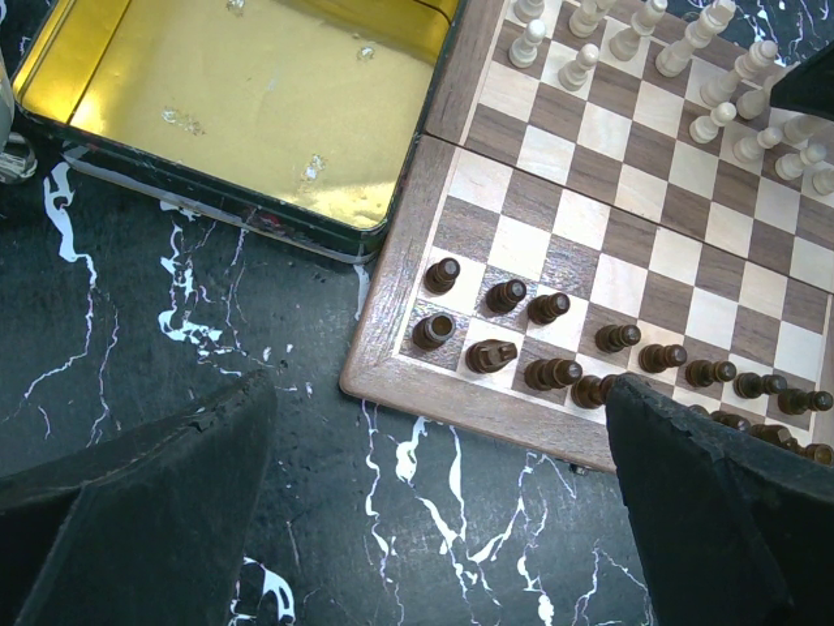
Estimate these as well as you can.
- Side of the board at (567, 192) with respect to the end effector: left or right? Use a full sentence.
- To center on the board, the arm must translate right.
- how far forward along the gripper's pointing direction is the board relative to the finger tips
In meters, please. Use a full sentence.
- The remaining forward travel before the fingers are even with the board is 0.176 m.
